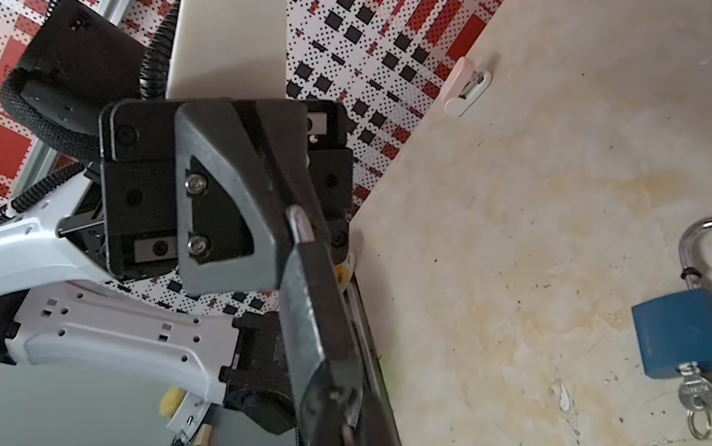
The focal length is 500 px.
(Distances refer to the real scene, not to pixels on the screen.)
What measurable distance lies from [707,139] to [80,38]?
389 mm

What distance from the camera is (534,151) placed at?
481 mm

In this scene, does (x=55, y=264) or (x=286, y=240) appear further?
(x=55, y=264)

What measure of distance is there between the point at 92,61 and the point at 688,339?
0.35m

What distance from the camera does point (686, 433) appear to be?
0.30 m

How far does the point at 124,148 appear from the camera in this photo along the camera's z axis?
6.91 inches

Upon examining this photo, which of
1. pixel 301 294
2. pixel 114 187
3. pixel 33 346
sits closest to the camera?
pixel 301 294

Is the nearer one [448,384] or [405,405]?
[448,384]

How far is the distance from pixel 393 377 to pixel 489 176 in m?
0.21

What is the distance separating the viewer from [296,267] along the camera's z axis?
11.7 centimetres

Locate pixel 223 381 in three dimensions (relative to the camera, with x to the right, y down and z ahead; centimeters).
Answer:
(-12.0, 13.0, 47.0)

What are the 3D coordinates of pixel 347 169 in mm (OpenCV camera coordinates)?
(-4, -24, 225)

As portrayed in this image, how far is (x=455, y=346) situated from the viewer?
18.69 inches

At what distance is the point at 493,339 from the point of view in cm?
43.9

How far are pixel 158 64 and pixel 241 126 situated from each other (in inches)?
2.31

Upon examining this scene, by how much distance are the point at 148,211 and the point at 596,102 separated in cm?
39.1

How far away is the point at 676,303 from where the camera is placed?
0.31 meters

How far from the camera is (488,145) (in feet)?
1.79

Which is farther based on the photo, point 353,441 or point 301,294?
point 301,294

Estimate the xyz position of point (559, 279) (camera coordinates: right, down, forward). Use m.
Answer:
(0.157, 0.038, 0.405)

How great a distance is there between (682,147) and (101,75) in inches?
14.76

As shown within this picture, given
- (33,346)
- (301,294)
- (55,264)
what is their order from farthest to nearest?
(33,346) → (55,264) → (301,294)

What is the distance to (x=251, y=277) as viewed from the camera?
14.6 cm
